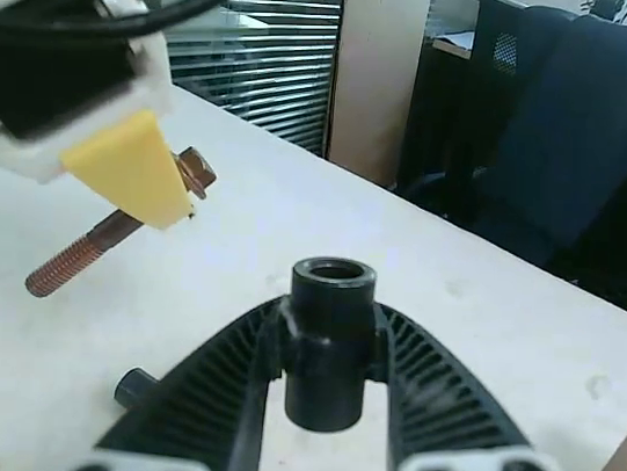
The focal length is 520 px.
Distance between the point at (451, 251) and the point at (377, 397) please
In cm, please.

18 cm.

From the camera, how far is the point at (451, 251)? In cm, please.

43 cm.

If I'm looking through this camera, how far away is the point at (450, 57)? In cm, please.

151 cm.

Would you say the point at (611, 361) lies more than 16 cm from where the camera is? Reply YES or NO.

YES.

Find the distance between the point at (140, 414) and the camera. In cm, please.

9 cm.

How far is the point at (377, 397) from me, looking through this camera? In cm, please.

28 cm.

